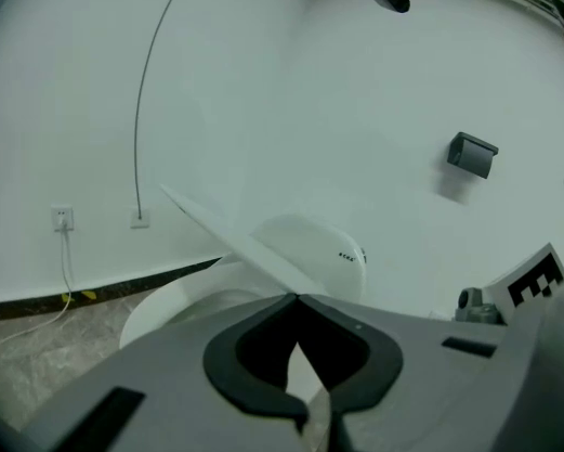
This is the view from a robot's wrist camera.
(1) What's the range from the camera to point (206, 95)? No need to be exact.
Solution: Somewhere near 25 in.
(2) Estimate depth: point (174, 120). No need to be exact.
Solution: 23 in from the camera.
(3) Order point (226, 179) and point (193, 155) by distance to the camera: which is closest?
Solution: Point (193, 155) is nearer.
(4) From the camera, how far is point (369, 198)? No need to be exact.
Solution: About 26 in.
